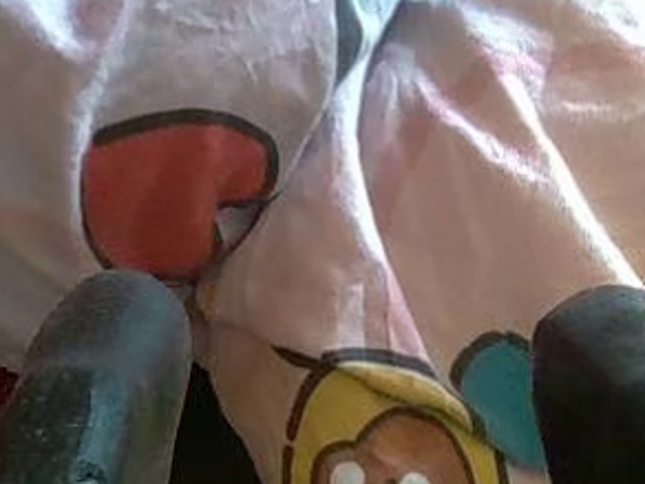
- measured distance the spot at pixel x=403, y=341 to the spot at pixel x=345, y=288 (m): 0.02
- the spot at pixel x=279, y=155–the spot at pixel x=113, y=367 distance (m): 0.19
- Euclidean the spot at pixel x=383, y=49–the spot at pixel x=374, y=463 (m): 0.13
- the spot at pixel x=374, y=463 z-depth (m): 0.25
